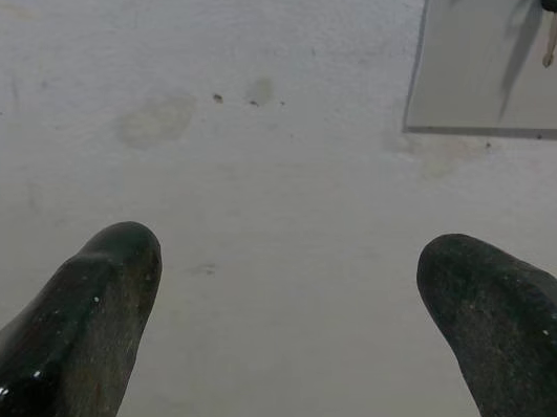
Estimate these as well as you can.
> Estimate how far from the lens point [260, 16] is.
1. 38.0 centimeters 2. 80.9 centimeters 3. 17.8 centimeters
1.
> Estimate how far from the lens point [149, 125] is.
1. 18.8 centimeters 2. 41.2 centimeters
2.
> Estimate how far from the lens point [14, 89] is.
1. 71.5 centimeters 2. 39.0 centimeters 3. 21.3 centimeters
2.
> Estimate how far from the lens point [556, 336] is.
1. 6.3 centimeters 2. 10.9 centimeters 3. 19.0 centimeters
1.
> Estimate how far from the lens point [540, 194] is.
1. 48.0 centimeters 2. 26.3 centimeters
1.
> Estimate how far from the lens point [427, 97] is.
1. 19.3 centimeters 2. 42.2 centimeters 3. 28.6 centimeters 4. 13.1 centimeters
2.
